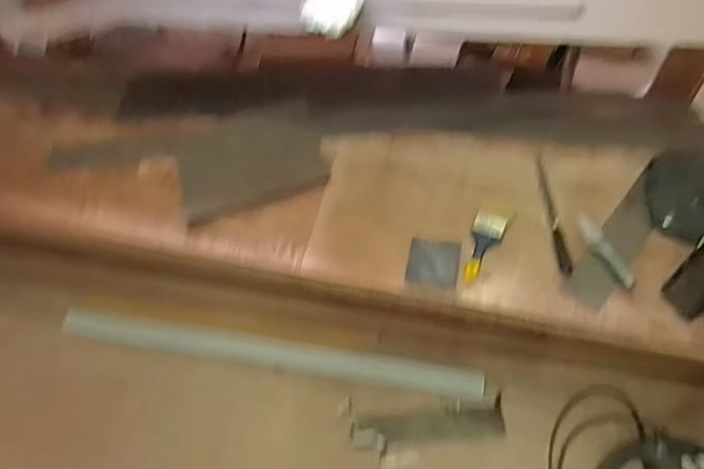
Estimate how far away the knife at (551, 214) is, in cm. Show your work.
Opposite edges: (537, 152), (568, 277)
True size across the line of sight ≈ 28.2 cm
Apparent size = √((568 − 537)² + (277 − 152)²) = 129 px
Focal length ≈ 530 px
Depth = focal length × true size / apparent size = 530 × 28.2 / 129 = 115.9 cm
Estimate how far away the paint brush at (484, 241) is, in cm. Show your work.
Opposite edges: (496, 212), (465, 283)
True size across the line of sight ≈ 16.8 cm
Apparent size = √((496 − 465)² + (283 − 212)²) = 77 px
Depth = focal length × true size / apparent size = 530 × 16.8 / 77 = 115.6 cm
